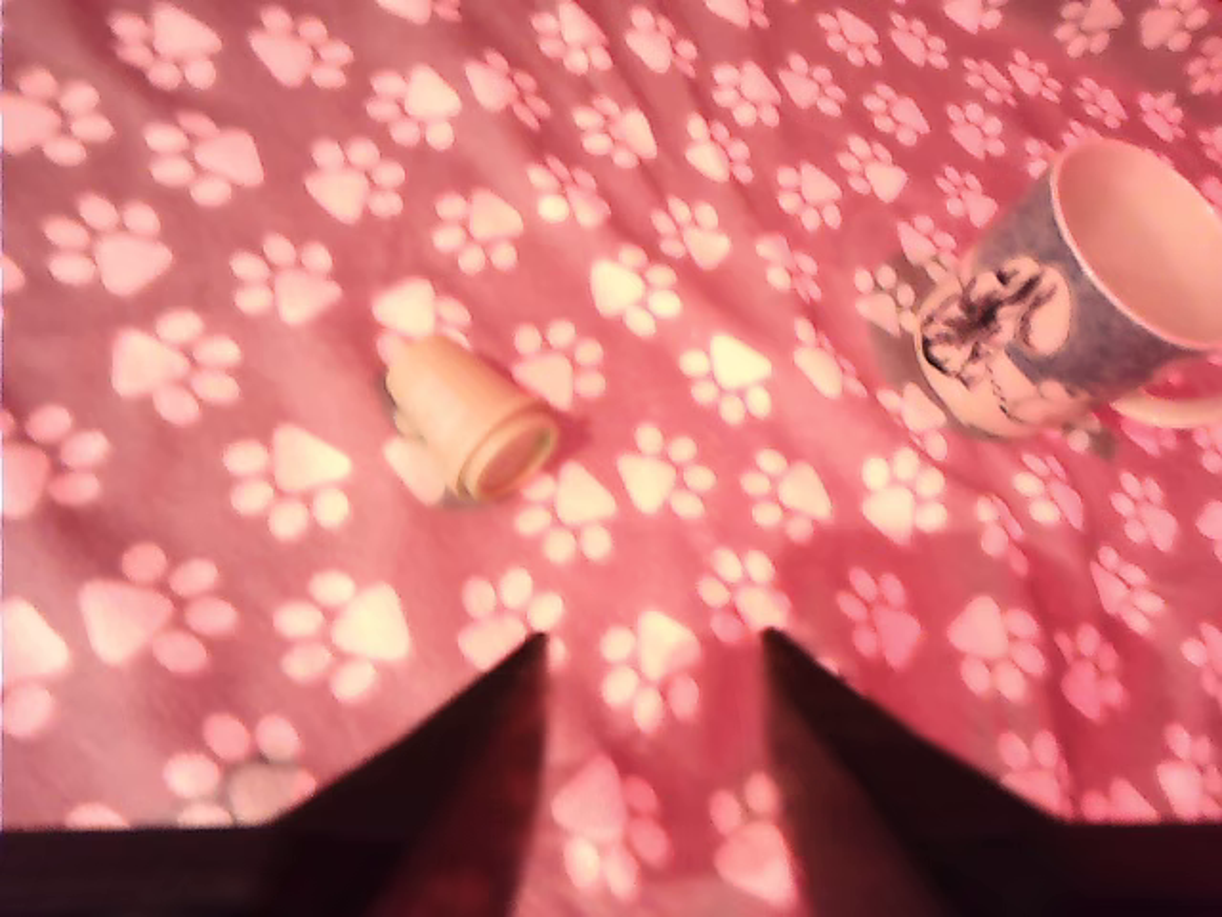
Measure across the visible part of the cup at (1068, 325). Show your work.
Actual span ≈ 9.3 cm
Edges: (1068, 151), (1068, 421)
Span in pixels = 421 − 151 = 270 px
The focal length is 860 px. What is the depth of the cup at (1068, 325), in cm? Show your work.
Distance from the camera = focal length × actual span / span in pixels = 860 × 9.3 / 270 = 29.6 cm
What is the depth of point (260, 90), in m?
0.282
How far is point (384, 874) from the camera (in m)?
0.068
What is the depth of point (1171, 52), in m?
0.454
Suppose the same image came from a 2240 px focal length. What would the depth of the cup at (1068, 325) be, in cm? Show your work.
Distance from the camera = focal length × actual span / span in pixels = 2240 × 9.3 / 270 = 77.2 cm
